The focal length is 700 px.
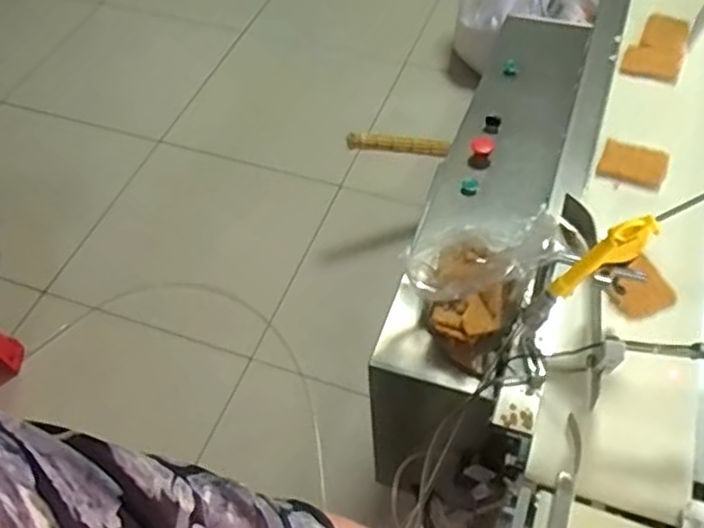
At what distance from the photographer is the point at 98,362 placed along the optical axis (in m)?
1.617

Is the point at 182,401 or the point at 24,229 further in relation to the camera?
the point at 24,229

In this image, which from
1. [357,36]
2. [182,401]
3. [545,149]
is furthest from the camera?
[357,36]

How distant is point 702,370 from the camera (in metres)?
0.791

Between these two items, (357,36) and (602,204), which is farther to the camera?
(357,36)

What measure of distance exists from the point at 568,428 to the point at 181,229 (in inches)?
57.65

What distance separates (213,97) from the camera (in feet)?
6.988

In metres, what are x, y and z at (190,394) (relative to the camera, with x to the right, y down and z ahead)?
(-0.362, 0.293, 1.580)

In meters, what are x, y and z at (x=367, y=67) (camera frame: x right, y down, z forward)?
(0.054, -0.679, 2.436)

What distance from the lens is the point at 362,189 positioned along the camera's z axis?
1.886m

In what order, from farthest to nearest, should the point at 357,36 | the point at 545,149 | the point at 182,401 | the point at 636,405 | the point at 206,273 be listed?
1. the point at 357,36
2. the point at 206,273
3. the point at 182,401
4. the point at 545,149
5. the point at 636,405

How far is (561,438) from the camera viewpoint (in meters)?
0.754

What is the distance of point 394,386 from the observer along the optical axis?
0.969m

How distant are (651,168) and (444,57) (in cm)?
127.9

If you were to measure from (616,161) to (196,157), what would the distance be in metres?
1.295

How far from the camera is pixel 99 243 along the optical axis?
6.088ft

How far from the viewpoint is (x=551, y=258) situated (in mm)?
774

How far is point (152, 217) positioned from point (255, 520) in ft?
5.550

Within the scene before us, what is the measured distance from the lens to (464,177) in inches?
44.52

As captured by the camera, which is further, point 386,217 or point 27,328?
point 386,217

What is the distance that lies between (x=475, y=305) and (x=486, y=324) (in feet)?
0.091

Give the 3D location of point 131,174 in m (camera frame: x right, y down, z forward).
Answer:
(-0.601, -0.244, 1.920)

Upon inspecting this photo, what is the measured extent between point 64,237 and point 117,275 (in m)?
0.168
